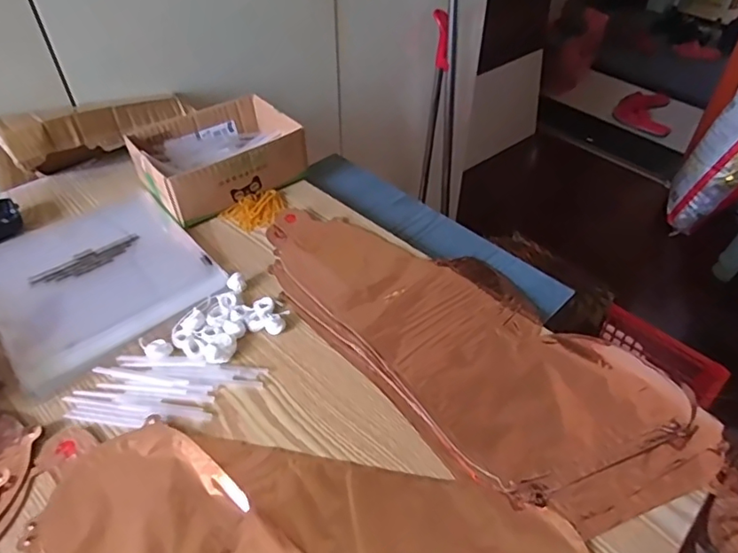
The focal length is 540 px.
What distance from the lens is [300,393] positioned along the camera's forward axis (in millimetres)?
495

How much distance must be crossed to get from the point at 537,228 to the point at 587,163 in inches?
12.62

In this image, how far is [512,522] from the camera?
1.334 ft

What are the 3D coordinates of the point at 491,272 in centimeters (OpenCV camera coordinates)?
(14.2, -0.5, 62.4)

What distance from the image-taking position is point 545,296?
0.594 meters

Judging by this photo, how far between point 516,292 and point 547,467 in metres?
0.216

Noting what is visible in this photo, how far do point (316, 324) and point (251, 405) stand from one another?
10.5 cm

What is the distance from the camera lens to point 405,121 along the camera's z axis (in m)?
1.292

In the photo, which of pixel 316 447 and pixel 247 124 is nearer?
pixel 316 447

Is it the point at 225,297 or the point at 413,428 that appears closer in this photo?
the point at 413,428

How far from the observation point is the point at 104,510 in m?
0.418

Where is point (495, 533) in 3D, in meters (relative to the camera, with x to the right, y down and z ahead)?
(0.094, 0.191, 0.402)

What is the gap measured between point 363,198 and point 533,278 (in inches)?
9.73

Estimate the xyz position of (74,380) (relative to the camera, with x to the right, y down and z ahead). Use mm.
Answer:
(-268, 95, 505)

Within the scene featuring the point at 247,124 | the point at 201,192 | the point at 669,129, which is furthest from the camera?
the point at 669,129

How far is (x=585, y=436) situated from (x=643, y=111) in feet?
7.949

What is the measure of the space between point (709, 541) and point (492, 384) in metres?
0.482

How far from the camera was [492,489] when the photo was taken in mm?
425

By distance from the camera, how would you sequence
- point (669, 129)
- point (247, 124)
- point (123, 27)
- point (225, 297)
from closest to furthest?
point (225, 297)
point (247, 124)
point (123, 27)
point (669, 129)

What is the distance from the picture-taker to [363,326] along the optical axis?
54.0 centimetres

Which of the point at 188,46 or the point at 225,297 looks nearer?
the point at 225,297

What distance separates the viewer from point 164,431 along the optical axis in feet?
1.519

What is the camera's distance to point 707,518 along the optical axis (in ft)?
2.402
